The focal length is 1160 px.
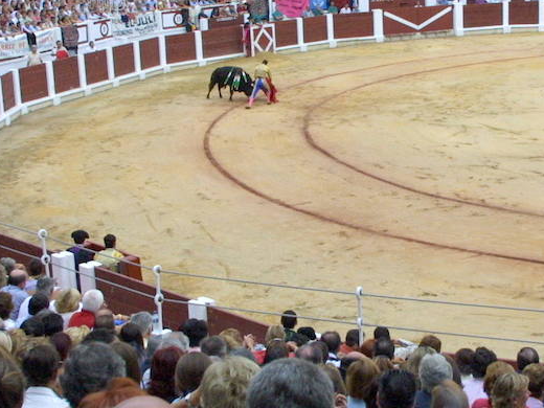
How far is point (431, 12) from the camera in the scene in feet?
124

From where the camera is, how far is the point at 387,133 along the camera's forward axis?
2172 cm

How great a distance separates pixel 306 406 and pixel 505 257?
427 inches

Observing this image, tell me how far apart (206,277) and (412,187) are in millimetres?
6041

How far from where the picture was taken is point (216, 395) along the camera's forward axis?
4350mm

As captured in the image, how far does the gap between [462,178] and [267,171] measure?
334 centimetres

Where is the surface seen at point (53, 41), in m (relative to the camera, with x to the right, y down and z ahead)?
(-5.51, -4.13, 29.89)

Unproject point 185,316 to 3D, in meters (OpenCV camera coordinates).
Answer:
(-0.82, 1.08, 11.25)

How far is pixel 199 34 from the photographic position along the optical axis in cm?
3311

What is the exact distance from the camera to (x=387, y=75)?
29.1 metres

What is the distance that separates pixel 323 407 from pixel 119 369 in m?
2.20

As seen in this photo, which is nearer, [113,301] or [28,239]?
[113,301]

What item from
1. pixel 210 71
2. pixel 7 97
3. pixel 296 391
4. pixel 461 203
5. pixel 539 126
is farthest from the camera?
pixel 210 71

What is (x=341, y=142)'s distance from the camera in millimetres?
21146

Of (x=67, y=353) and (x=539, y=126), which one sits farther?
(x=539, y=126)

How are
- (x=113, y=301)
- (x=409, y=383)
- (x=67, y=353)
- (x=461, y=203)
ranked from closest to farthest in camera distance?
(x=409, y=383), (x=67, y=353), (x=113, y=301), (x=461, y=203)

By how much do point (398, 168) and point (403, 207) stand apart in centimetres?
242

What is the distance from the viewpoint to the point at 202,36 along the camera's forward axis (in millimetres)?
33258

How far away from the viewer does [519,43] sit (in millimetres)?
34926

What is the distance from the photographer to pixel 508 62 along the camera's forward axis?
3047 centimetres

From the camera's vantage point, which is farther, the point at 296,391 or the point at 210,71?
the point at 210,71

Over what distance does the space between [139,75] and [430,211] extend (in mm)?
16216

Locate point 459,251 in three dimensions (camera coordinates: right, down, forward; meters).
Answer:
(2.34, 0.59, 14.31)
